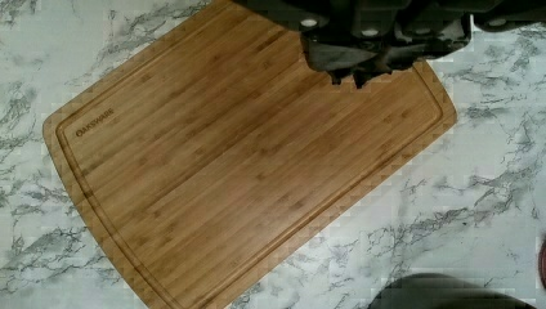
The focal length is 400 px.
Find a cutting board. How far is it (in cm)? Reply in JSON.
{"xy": [245, 160], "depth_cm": 45.1}
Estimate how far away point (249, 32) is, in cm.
47.9
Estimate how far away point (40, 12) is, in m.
0.506
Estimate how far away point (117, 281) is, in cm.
44.2
